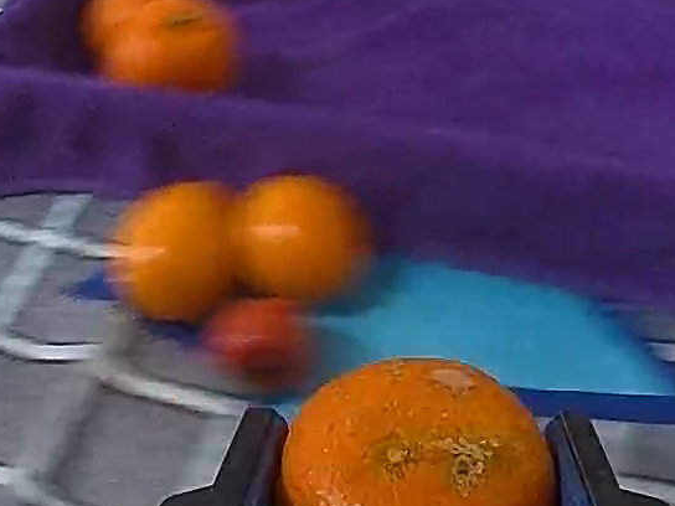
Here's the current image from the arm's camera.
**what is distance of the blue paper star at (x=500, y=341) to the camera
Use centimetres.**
18.6 centimetres

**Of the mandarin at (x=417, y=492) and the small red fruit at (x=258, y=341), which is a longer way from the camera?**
The small red fruit

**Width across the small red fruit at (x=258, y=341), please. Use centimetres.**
2.4 centimetres

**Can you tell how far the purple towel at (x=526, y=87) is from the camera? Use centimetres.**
25.2 centimetres

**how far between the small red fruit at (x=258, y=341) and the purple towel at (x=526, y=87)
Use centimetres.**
13.4 centimetres

